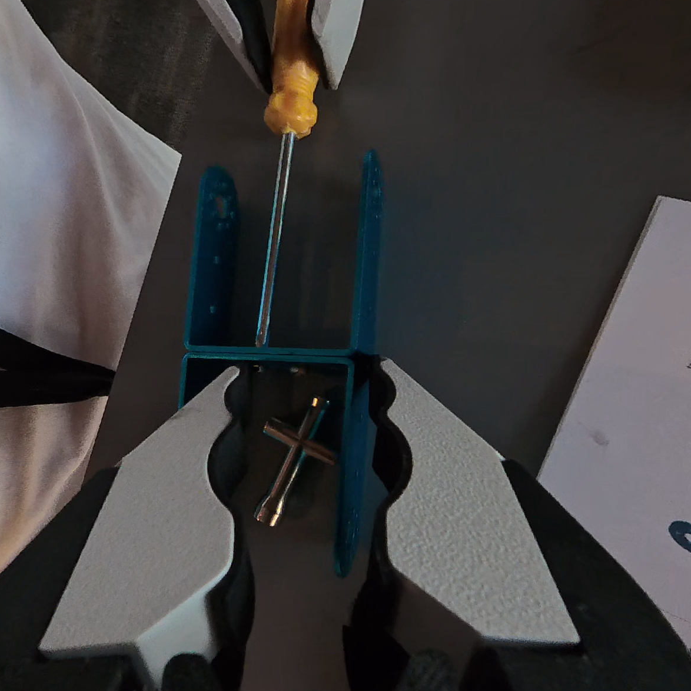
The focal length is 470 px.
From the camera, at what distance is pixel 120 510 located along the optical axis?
3.05 inches

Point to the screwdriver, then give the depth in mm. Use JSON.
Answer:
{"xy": [289, 104], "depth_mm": 161}

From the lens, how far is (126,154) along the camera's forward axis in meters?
0.27

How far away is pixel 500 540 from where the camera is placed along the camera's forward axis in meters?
0.07

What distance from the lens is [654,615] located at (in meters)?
0.06

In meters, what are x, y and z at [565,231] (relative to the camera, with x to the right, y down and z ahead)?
(0.065, -0.032, 0.152)

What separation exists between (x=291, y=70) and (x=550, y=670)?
6.71 inches

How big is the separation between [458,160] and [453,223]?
2.1 centimetres

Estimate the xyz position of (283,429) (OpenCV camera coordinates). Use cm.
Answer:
(-2.1, 2.9, 15.3)

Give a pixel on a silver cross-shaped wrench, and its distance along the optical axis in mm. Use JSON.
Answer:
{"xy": [296, 452], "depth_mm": 150}

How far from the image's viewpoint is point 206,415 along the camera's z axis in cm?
10.5

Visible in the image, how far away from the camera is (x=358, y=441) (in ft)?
0.46

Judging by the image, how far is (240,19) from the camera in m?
0.15

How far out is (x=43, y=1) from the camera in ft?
6.24
